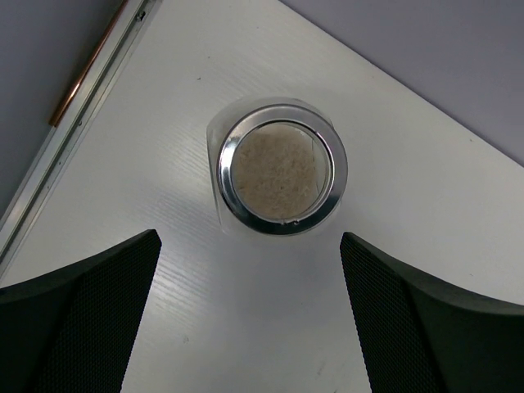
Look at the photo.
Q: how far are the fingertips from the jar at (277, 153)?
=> Approx. 11.7 centimetres
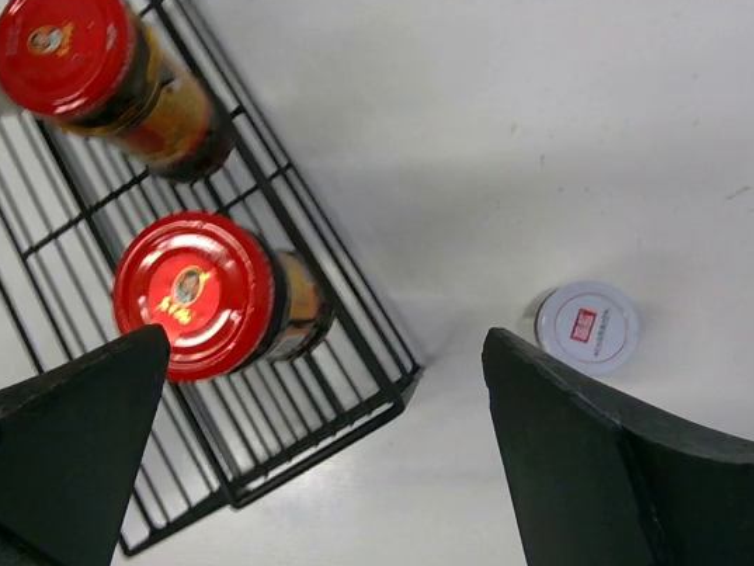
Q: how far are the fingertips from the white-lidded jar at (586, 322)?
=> Approx. 26.2 centimetres
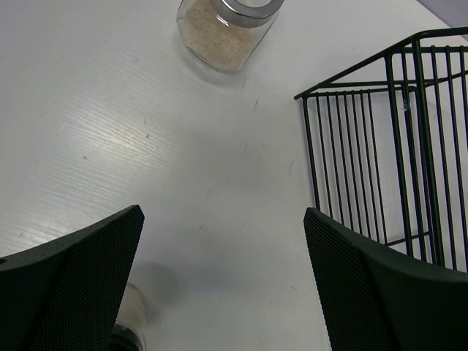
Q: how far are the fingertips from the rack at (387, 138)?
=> Approx. 34.5 centimetres
